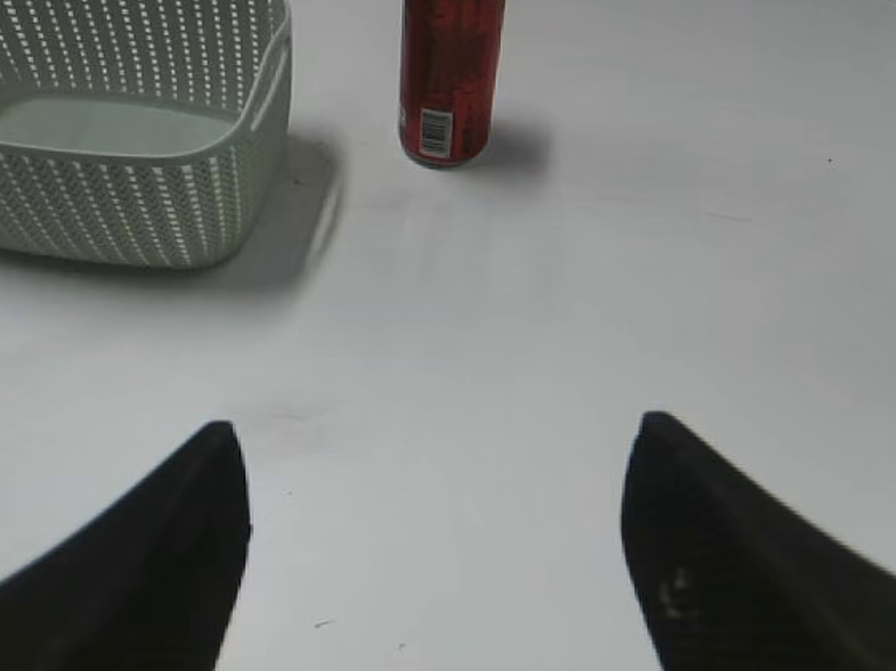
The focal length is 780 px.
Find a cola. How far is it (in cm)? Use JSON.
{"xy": [451, 67], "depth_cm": 41.2}
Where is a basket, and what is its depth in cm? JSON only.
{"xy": [110, 120], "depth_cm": 47.5}
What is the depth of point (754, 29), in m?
0.570
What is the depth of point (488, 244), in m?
0.429
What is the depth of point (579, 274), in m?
0.418
